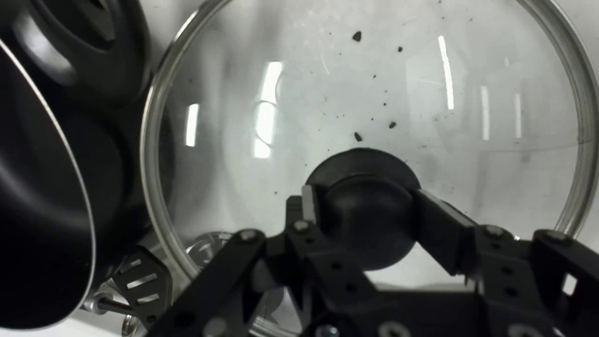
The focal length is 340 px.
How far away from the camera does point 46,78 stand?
6.06 inches

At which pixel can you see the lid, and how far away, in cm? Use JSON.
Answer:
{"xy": [365, 107], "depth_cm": 23.5}

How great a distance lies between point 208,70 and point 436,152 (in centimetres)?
17.2

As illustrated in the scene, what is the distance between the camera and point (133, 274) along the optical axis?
0.300 metres

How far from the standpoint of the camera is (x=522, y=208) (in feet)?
0.784

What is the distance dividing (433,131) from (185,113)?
0.604 feet

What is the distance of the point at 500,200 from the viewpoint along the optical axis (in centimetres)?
24.0

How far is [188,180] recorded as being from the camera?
0.964 feet

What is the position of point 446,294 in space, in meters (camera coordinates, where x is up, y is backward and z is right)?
(-0.035, -0.097, 0.041)

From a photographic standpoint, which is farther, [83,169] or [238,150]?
[238,150]

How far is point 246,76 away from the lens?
9.64 inches

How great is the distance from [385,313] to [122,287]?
30.5cm

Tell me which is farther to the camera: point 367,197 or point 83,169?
point 83,169

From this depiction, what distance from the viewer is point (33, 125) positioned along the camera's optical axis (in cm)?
29.9

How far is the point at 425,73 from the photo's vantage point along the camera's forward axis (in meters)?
0.218

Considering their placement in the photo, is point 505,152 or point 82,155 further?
point 505,152

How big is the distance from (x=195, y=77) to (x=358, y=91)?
120 millimetres

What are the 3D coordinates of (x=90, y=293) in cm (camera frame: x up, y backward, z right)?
(-7.6, -21.1, -12.9)
